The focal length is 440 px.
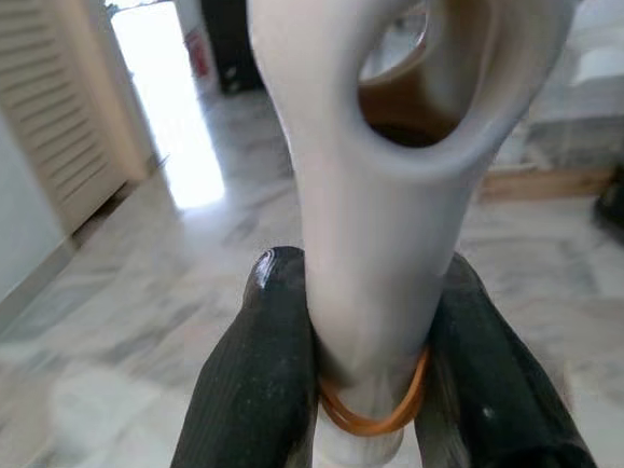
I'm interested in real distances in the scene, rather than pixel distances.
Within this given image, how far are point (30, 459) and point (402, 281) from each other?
1.212 meters

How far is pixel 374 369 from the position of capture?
0.224 ft

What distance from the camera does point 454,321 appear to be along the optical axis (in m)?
0.068

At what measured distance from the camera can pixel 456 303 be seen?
0.071 m

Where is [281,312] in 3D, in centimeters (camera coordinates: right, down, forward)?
(-0.5, 1.2, 7.0)

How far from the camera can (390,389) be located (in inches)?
2.81

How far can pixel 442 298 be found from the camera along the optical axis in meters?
0.072

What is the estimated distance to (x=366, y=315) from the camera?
0.203 ft

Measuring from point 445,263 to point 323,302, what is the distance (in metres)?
0.018

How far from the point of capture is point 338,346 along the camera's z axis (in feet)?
0.220

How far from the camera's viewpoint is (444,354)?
6.6cm

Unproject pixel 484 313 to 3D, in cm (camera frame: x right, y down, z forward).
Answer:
(2.8, 1.3, 7.0)

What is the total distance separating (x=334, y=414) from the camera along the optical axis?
3.00 inches

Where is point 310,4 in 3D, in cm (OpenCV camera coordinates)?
(0.0, -2.6, 5.1)
